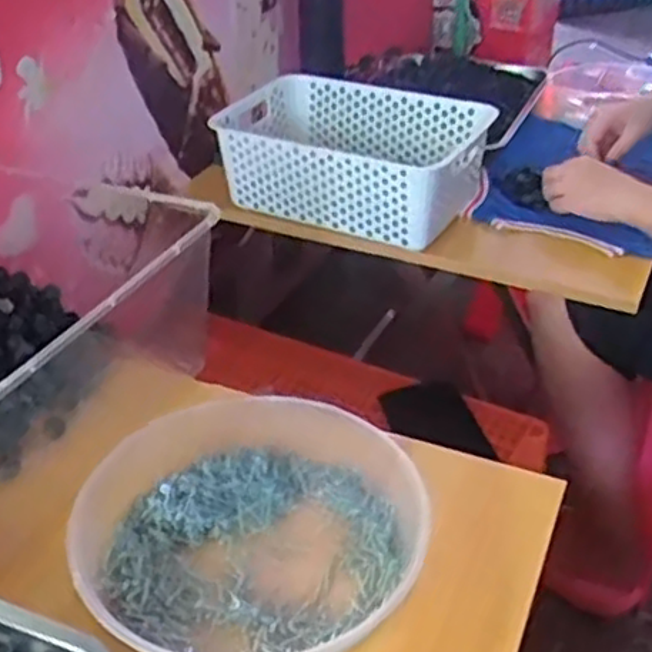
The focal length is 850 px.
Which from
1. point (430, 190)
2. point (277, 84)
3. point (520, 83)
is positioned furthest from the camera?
point (520, 83)

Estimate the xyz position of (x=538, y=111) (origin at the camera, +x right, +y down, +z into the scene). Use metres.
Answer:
(0.319, -0.321, 1.277)

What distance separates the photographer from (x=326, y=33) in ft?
4.094

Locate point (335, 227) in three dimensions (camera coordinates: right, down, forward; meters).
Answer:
(0.012, -0.116, 1.002)

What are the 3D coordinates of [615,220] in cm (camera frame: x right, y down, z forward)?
(33.7, -12.3, 99.3)

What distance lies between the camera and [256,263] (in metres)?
1.583

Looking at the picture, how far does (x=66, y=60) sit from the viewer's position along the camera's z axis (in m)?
0.861

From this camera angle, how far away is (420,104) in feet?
3.501

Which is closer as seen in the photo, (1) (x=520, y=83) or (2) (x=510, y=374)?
(1) (x=520, y=83)

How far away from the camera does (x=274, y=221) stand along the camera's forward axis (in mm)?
1039

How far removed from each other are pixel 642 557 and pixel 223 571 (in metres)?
0.701

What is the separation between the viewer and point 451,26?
1842mm

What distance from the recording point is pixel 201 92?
1.111 meters

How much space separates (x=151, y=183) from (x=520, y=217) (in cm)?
45.6

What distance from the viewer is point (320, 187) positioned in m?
0.974

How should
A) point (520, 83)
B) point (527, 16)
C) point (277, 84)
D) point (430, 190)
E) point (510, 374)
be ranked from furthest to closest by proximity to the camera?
point (527, 16) > point (510, 374) > point (520, 83) > point (277, 84) > point (430, 190)

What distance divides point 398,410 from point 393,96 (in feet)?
1.297

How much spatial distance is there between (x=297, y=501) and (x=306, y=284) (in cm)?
104.7

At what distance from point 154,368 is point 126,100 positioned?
15.86 inches

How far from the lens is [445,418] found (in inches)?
40.92

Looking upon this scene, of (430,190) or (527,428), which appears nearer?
(430,190)

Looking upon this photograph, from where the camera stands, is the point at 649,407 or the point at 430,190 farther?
the point at 649,407

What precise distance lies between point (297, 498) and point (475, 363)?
3.241 ft
